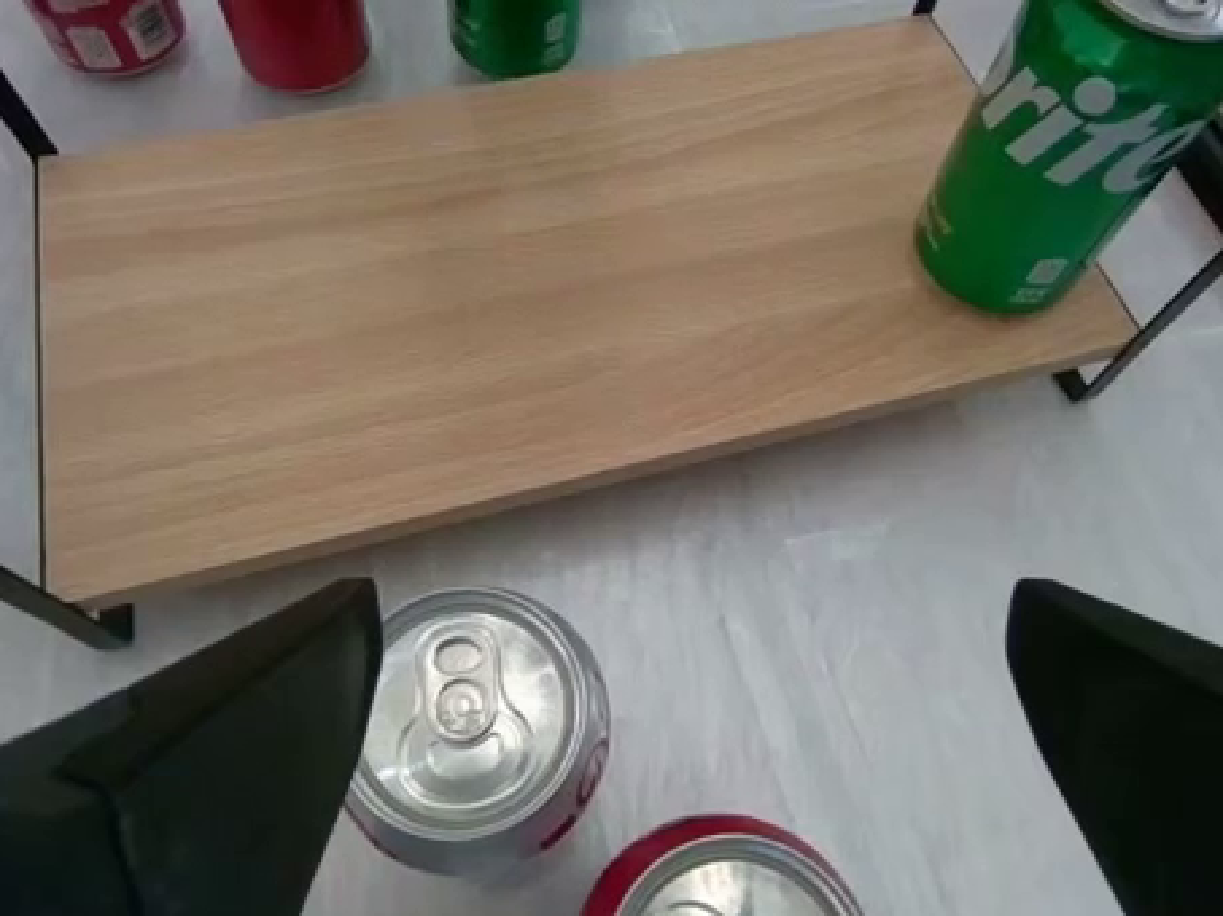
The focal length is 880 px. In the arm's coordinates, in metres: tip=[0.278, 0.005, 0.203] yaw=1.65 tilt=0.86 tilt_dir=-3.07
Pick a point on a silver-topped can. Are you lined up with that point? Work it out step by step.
Silver-topped can: at (720, 893)
Where the gripper would land, going straight down: (638, 832)
Gap right in the image ≈ 0.012 m
Gap up in the image ≈ -0.025 m
Image right, in the arm's axes = (cos(yaw), sin(yaw)) = (cos(1.65), sin(1.65)) = (-0.079, 0.997)
Image up, in the arm's axes = (-sin(yaw), cos(yaw)) = (-0.997, -0.079)
Move = gap right * image right + gap up * image up = 0.012 * (-0.079, 0.997) + (-0.025) * (-0.997, -0.079) = (0.024, 0.014) m
Target = tip + move = (0.278, 0.005) + (0.024, 0.014) = (0.302, 0.019) m
Distance to move = sqrt(0.024^2 + 0.014^2) = 0.028 m
Lined up (within 0.02 m)? 0.028 >= 0.02, so no
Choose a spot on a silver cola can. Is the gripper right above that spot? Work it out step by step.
Silver cola can: at (488, 739)
Where the gripper would land, going straight down: (638, 832)
Gap right in the image ≈ -0.036 m
Gap up in the image ≈ 0.005 m
Image right, in the arm's axes = (cos(yaw), sin(yaw)) = (cos(1.65), sin(1.65)) = (-0.079, 0.997)
Image up, in the arm's axes = (-sin(yaw), cos(yaw)) = (-0.997, -0.079)
Move = gap right * image right + gap up * image up = -0.036 * (-0.079, 0.997) + 0.005 * (-0.997, -0.079) = (-0.002, -0.036) m
Target = tip + move = (0.278, 0.005) + (-0.002, -0.036) = (0.276, -0.031) m
Distance to move = sqrt((-0.002)^2 + (-0.036)^2) = 0.036 m
Lined up (within 0.02 m)? 0.036 >= 0.02, so no
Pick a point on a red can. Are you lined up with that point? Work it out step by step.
Red can: at (103, 41)
Where the gripper would land, going straight down: (638, 832)
Gap right in the image ≈ -0.246 m
Gap up in the image ≈ 0.338 m
Image right, in the arm's axes = (cos(yaw), sin(yaw)) = (cos(1.65), sin(1.65)) = (-0.079, 0.997)
Image up, in the arm's axes = (-sin(yaw), cos(yaw)) = (-0.997, -0.079)
Move = gap right * image right + gap up * image up = -0.246 * (-0.079, 0.997) + 0.338 * (-0.997, -0.079) = (-0.318, -0.272) m
Target = tip + move = (0.278, 0.005) + (-0.318, -0.272) = (-0.040, -0.267) m
Distance to move = sqrt((-0.318)^2 + (-0.272)^2) = 0.418 m
Lined up (within 0.02 m)? 0.418 >= 0.02, so no
